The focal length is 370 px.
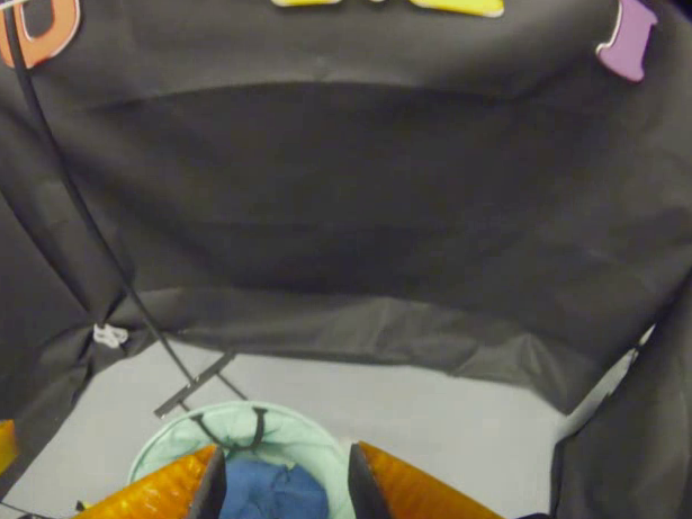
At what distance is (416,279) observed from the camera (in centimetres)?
93.2

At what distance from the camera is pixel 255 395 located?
41.61 inches

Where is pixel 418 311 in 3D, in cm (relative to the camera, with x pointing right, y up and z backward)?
(22.9, -17.8, -110.6)

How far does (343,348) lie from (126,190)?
0.837 meters

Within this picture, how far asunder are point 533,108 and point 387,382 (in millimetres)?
1017

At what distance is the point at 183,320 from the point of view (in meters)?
0.996

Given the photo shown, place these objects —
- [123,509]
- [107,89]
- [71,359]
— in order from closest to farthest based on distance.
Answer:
[123,509] → [107,89] → [71,359]

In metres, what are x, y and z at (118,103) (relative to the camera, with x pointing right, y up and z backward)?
(-0.392, 0.351, -0.510)

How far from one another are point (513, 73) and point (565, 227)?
1.433 ft

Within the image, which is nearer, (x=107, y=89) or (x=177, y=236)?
(x=107, y=89)

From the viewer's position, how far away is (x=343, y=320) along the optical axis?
1092mm

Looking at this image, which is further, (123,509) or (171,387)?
(171,387)

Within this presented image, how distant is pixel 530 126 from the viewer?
553mm

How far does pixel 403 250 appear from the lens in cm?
83.8

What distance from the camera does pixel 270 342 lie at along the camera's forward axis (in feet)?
3.579

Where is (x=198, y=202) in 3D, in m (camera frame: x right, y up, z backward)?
(-0.305, 0.146, -0.710)

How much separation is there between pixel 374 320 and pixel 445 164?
0.631 meters

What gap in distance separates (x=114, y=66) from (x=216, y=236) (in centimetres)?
49.6

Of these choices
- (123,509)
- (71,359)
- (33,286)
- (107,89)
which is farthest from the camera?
(71,359)

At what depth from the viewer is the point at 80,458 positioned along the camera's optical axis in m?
0.793

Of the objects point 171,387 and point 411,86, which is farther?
point 171,387

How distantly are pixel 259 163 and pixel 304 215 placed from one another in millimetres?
165

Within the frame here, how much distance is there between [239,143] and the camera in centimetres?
60.6
